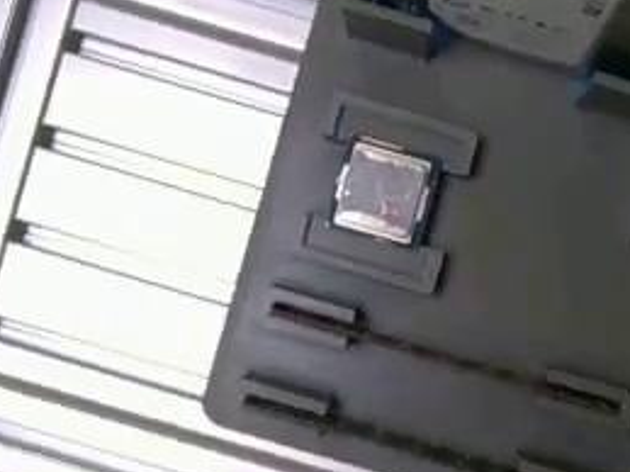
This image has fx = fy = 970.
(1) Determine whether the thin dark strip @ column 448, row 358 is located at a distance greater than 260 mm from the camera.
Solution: yes
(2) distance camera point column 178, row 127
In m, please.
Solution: I'd say 0.392 m.
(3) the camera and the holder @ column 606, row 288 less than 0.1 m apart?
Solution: no
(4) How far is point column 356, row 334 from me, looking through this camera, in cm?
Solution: It's roughly 36.6 cm from the lens.
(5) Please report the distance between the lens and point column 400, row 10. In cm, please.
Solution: Around 36.1 cm.
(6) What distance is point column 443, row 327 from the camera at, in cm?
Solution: It's 36.9 cm away.
